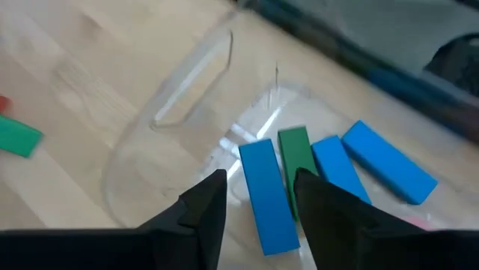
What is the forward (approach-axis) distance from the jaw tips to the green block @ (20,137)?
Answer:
~5.3 in.
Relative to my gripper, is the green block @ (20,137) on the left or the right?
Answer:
Left.
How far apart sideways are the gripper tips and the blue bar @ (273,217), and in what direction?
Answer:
0.6 in right.
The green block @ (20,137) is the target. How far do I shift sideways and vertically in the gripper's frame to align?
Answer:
9.4 in left / 1.3 in down.
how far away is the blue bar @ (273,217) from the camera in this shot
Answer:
~7.5 in.
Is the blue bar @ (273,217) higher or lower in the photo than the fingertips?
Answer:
Lower.
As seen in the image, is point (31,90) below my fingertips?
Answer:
No.
